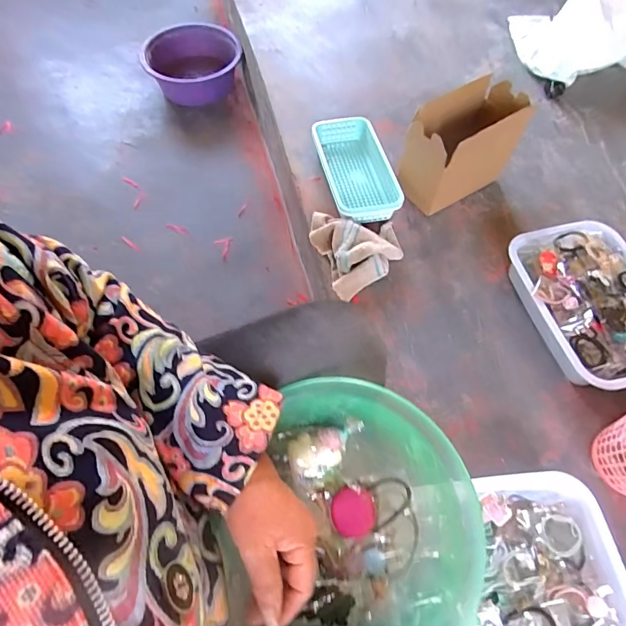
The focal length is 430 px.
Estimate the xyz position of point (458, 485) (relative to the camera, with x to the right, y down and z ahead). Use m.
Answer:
(0.126, 0.149, 0.376)

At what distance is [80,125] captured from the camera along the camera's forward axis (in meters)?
1.28

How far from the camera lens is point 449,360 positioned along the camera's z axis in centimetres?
73.2

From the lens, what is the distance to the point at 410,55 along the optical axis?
1.05m

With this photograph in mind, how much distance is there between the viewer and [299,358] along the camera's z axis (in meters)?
0.42

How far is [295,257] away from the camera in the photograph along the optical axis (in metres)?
1.03

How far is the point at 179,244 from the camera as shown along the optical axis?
1036 mm

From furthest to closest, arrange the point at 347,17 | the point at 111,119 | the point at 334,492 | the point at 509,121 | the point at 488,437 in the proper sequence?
the point at 111,119
the point at 347,17
the point at 509,121
the point at 488,437
the point at 334,492

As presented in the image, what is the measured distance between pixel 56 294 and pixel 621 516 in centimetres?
77.2

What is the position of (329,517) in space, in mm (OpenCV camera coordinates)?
(16, 200, 422)

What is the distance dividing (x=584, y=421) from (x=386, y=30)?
1.04 meters

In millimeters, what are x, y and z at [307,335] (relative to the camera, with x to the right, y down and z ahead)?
(-6, 23, 425)

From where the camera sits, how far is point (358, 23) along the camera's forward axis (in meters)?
1.12

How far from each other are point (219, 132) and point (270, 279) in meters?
0.58

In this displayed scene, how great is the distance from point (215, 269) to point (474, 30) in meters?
0.95

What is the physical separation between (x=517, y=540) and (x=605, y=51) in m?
1.11

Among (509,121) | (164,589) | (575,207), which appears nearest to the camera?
(164,589)

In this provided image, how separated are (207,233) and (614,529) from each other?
3.176 ft

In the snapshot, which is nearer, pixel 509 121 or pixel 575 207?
pixel 509 121

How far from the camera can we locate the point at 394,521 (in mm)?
400

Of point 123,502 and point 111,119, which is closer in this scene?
point 123,502

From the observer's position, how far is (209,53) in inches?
52.31

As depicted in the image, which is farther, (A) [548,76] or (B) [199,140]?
(B) [199,140]
